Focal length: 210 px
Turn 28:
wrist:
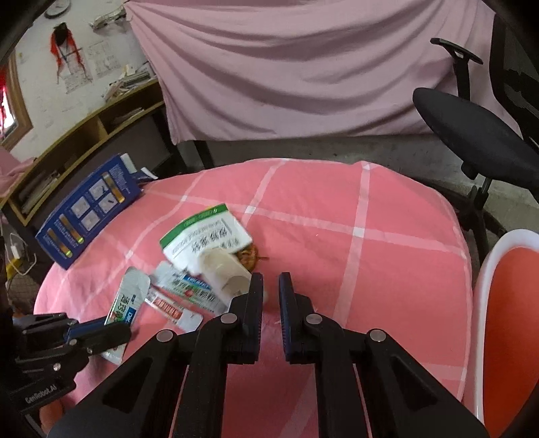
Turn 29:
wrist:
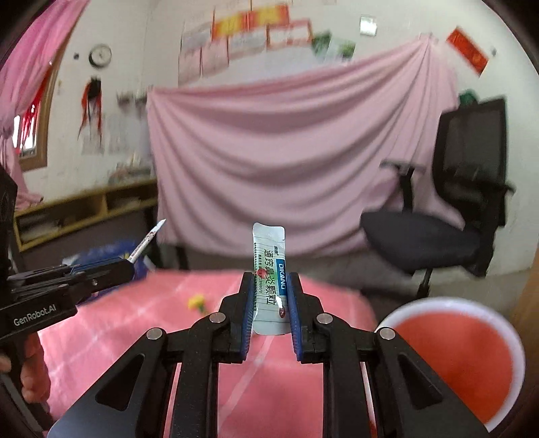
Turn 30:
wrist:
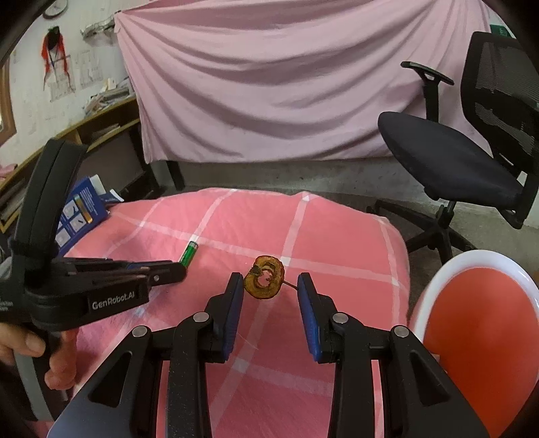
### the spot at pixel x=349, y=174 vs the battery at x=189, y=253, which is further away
the spot at pixel x=349, y=174

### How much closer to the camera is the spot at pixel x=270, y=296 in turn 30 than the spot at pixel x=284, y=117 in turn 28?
73.9 cm

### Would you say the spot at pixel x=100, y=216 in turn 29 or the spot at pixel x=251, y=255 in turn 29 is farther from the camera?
the spot at pixel x=251, y=255 in turn 29

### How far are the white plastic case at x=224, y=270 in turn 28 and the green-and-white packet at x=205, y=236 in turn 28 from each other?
4.9 cm

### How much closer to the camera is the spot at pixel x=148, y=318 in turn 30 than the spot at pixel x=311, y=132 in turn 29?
80.3 cm

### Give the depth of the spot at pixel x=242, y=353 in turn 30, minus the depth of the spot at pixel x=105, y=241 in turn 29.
-95.1 cm

